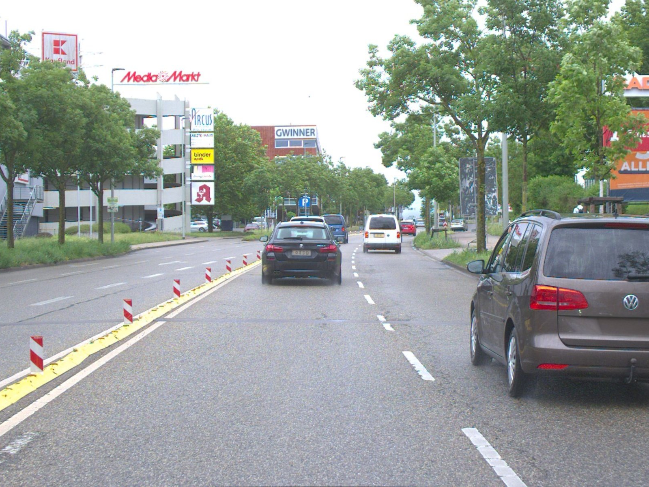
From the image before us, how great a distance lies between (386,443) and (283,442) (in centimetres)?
73

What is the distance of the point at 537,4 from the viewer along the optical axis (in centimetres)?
3496

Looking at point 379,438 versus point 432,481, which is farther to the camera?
point 379,438

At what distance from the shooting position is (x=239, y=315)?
69.7ft

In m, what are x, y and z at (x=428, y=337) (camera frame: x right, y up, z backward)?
(1.33, -1.19, -17.78)

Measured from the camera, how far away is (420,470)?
8.35 m

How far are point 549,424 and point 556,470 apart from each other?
6.22ft

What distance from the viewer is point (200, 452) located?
8.88 metres

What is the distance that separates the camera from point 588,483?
8051 millimetres

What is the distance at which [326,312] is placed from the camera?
2203cm

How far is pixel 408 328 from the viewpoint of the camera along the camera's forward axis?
1918 centimetres

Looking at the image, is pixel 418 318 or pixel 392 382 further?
pixel 418 318

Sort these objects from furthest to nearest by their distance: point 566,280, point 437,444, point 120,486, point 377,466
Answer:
point 566,280 → point 437,444 → point 377,466 → point 120,486

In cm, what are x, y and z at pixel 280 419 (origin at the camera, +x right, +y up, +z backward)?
(-34, -132, -1053)

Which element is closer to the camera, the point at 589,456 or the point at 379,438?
the point at 589,456

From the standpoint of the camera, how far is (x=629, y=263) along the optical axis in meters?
11.6

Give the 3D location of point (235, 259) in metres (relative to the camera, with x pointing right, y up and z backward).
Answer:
(-2.35, -0.41, -36.55)

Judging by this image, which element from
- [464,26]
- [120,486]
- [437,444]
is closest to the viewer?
[120,486]

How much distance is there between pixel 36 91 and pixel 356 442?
4733 cm

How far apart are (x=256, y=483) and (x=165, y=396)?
4.04 meters

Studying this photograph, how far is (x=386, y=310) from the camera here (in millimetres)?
22501

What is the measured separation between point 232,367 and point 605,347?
4573 millimetres

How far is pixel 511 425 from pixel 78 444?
10.3 feet
